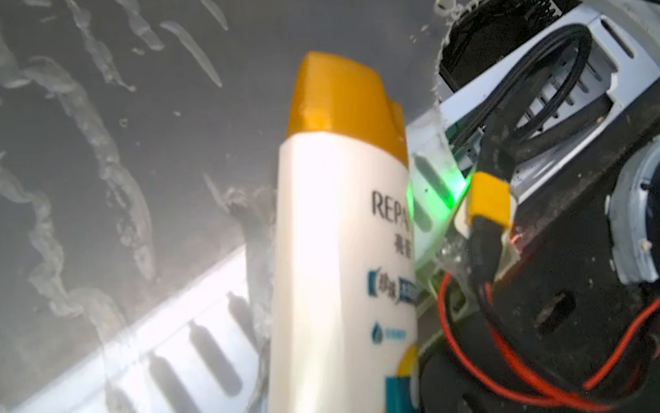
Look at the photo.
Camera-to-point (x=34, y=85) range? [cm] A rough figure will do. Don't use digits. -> Twelve centimetres
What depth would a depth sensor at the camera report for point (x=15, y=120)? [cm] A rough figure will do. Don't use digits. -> Twelve centimetres
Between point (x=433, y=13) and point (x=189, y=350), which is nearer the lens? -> Point (x=189, y=350)
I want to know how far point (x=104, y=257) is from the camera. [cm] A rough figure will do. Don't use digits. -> Eleven centimetres
